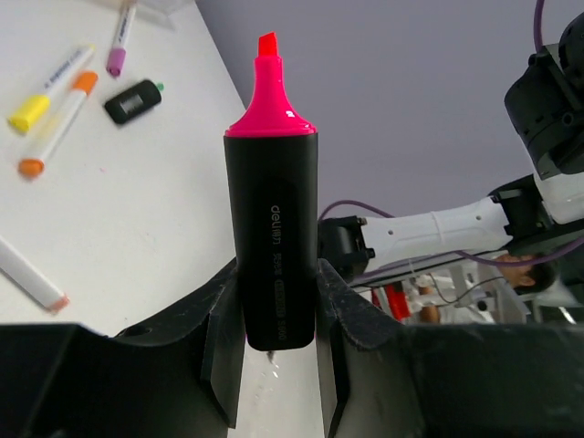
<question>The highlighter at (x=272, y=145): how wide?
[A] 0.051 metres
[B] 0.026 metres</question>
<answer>B</answer>
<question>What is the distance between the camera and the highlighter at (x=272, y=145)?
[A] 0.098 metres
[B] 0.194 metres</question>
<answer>A</answer>
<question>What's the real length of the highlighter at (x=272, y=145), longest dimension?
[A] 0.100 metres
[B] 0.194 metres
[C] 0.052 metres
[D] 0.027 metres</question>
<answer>A</answer>
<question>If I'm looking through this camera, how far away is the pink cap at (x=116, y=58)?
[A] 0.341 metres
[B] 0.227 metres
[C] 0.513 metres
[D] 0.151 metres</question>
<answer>A</answer>
